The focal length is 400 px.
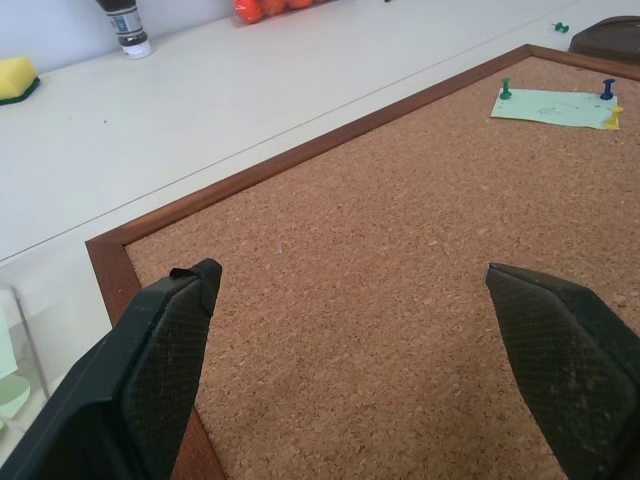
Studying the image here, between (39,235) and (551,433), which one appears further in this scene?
(39,235)

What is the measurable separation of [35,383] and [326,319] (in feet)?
0.44

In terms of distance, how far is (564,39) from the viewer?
0.39 metres

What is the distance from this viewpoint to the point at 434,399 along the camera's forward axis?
0.445ft

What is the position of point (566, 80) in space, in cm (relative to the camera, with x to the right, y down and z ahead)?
(18.8, -12.3, 29.8)

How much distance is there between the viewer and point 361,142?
0.27m

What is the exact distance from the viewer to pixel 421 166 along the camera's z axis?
0.24 metres

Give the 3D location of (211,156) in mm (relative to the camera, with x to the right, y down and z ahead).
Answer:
(-84, -66, 306)

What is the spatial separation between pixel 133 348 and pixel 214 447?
0.09m

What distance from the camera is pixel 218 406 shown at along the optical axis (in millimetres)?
146

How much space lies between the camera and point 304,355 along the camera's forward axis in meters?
0.16

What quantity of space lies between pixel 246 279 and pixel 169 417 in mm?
124

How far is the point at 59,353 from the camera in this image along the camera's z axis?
0.18 metres

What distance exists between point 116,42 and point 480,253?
1.941 ft

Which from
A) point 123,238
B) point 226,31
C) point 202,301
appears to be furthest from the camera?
point 226,31

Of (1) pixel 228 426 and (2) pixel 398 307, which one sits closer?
(1) pixel 228 426

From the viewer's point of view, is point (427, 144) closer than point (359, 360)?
No

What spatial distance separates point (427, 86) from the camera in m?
0.35

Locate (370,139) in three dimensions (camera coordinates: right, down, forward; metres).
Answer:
(0.034, -0.070, 0.271)

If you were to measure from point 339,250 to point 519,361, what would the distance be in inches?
4.61

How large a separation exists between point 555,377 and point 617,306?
0.353 ft

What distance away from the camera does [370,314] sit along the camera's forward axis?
16.5 cm

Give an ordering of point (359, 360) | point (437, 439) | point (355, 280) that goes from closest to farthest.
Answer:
point (437, 439) → point (359, 360) → point (355, 280)
